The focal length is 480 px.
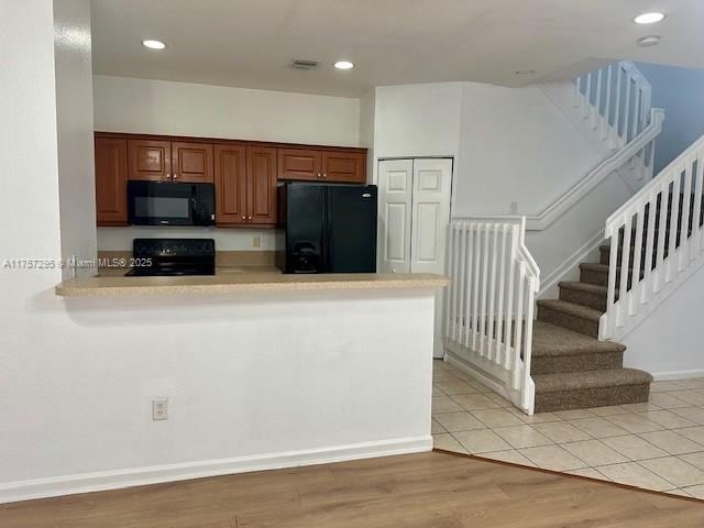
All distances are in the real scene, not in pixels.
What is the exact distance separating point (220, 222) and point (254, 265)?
1.87ft

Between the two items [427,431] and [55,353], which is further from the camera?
[427,431]

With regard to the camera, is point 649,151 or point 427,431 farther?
point 649,151

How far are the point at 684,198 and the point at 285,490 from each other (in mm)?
3662

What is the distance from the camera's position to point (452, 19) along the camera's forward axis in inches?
111

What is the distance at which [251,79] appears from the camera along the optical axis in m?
4.11

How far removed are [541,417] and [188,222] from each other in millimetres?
3086

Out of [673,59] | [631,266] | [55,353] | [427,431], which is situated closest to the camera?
[55,353]

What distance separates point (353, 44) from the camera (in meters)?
3.25

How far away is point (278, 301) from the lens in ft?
7.79

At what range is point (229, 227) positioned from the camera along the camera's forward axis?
14.0ft

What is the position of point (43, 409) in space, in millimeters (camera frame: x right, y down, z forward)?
(-1386, 655, 2145)

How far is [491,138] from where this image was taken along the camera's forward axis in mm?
4375

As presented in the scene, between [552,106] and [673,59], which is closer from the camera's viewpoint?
[673,59]

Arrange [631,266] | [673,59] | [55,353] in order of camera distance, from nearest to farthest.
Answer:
[55,353], [673,59], [631,266]

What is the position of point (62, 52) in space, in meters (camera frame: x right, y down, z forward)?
(-1.31, -0.96, 2.16)

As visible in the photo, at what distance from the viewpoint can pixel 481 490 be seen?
7.59ft

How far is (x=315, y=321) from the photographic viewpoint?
95.9 inches

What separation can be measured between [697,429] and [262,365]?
2773mm

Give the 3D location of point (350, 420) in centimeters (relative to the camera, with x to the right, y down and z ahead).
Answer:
(-1, 84, 255)

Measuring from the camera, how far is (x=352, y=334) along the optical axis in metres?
2.50

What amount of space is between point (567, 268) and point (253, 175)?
3.09 metres

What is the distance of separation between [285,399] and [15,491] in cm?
124
